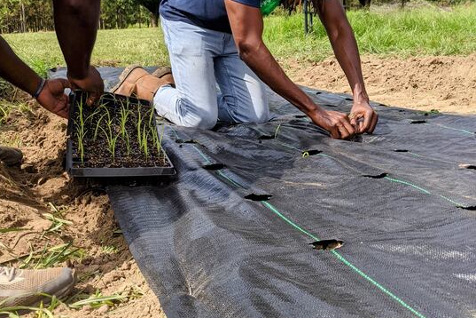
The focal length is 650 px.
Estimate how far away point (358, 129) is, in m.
2.543
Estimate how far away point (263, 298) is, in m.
1.400
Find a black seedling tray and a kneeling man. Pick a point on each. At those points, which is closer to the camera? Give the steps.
Black seedling tray: at (112, 171), depth ≈ 197.0 cm
Kneeling man: at (240, 7), depth ≈ 236.9 cm
Comparison: 197.0 < 236.9
Closer: black seedling tray
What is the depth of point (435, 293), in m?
1.401
